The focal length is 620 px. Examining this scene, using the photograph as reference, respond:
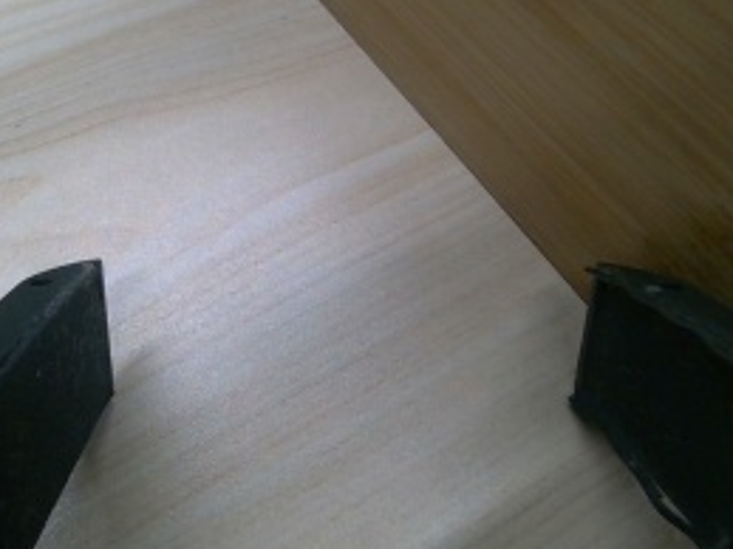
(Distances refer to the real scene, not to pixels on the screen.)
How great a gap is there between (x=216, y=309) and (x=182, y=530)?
49 mm

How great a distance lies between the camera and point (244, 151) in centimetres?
16.6

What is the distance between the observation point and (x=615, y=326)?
10.1 centimetres

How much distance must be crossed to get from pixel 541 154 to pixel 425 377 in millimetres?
58

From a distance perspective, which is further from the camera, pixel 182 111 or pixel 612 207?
pixel 182 111

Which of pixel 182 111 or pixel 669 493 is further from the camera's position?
pixel 182 111

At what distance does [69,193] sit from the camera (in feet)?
0.50

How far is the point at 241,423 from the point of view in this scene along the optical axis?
0.13 metres

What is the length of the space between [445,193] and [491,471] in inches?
2.80

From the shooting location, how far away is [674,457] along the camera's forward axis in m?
0.09

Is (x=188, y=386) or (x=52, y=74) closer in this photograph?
(x=188, y=386)

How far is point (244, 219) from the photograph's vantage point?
156 millimetres

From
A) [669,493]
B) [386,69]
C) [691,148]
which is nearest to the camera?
[669,493]

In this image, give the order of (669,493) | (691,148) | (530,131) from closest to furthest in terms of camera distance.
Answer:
(669,493) → (691,148) → (530,131)

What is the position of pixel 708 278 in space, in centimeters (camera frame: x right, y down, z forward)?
(5.7, 0.1, 10.9)

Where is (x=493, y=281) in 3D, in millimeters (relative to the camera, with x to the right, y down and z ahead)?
(31, 2, 157)

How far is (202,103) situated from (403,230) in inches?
2.71

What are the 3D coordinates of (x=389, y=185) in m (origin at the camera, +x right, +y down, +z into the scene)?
(0.006, -0.024, 0.166)

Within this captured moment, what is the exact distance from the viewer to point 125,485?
12.4 cm

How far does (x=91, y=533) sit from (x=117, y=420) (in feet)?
0.08

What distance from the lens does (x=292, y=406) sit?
136 mm

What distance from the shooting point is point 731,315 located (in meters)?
0.09
